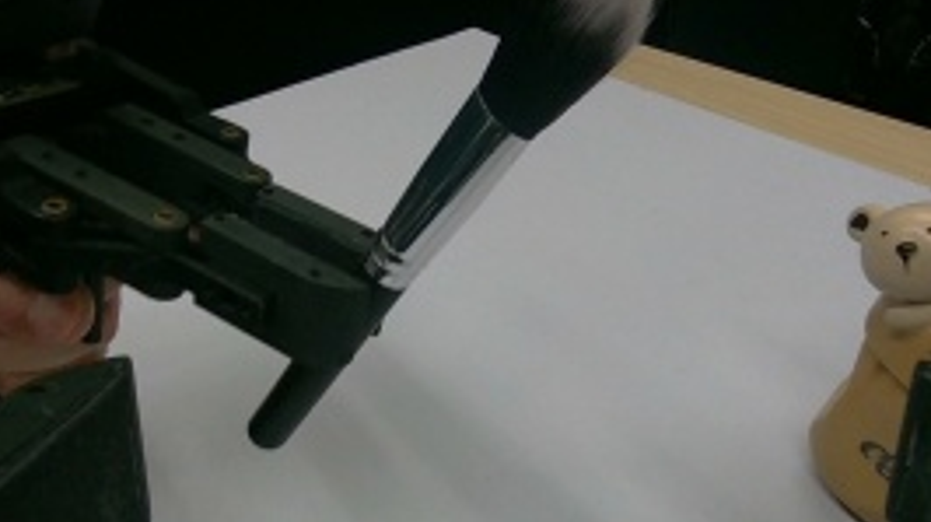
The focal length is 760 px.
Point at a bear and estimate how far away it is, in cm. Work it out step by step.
Location: (925, 239)
Opposite edges: (927, 204), (927, 327)
Size in the image = 327 − 204 = 123 px
Physical size ≈ 2.9 cm
Depth = focal length × physical size / size in the image = 760 × 2.9 / 123 = 17.9 cm
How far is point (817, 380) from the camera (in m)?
0.282
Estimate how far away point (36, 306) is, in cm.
18.2
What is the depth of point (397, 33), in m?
1.261
